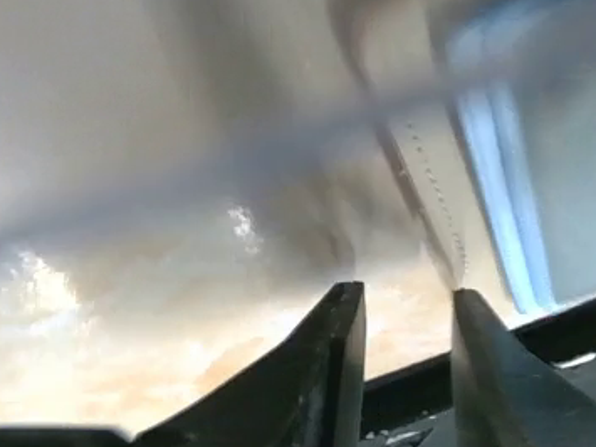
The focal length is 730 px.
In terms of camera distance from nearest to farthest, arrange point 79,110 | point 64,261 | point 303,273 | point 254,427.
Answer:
point 254,427 → point 79,110 → point 64,261 → point 303,273

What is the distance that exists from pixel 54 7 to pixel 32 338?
0.071 meters

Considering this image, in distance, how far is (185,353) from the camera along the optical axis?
6.28 inches

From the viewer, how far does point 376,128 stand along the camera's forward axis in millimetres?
119

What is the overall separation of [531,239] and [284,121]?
0.073m

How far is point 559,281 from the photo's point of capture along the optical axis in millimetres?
177

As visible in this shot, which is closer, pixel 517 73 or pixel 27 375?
pixel 517 73

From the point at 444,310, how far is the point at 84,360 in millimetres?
81

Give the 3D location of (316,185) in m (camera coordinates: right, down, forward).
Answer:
(0.004, -0.007, 0.127)

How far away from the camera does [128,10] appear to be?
0.308 feet

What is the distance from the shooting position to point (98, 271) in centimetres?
13.1

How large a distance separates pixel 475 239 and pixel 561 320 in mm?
78

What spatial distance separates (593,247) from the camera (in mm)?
168

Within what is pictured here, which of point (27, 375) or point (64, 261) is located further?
point (27, 375)

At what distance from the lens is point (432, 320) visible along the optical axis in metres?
0.179

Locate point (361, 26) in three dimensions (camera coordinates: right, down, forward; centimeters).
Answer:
(0.9, -2.8, 10.3)

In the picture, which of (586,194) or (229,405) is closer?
(229,405)

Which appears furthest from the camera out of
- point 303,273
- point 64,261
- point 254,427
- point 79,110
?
point 303,273

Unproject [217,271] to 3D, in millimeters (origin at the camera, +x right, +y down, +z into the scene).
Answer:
(-15, 9, 140)

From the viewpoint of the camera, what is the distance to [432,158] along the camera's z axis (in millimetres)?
129

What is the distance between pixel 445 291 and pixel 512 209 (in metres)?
0.030

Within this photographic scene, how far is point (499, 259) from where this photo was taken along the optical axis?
0.532 ft
